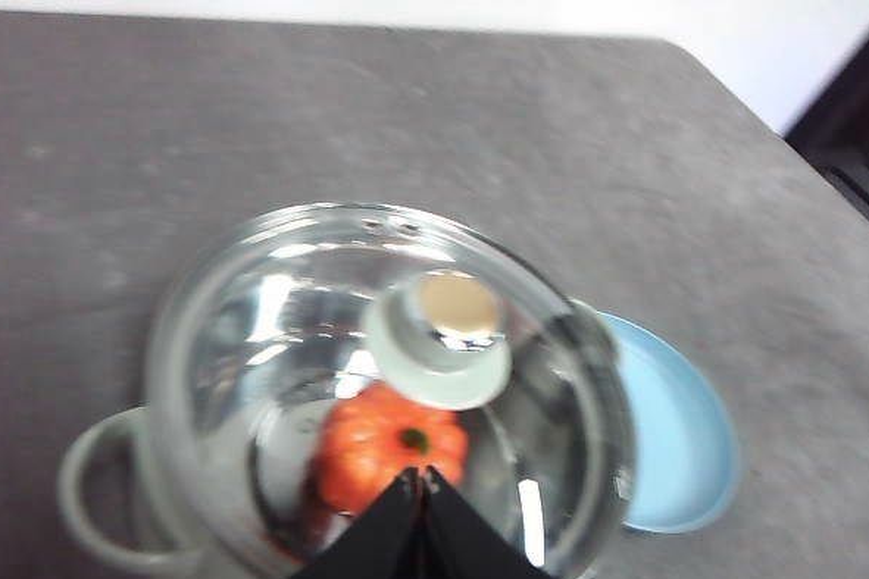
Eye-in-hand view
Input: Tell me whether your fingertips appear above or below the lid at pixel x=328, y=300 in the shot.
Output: Below
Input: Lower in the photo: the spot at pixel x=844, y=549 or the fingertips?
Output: The spot at pixel x=844, y=549
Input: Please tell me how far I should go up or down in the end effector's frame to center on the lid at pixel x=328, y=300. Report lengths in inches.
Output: Down 1.6 inches
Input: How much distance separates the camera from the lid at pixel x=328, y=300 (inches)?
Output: 15.9 inches
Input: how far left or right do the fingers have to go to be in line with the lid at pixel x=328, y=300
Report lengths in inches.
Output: Left 2.2 inches
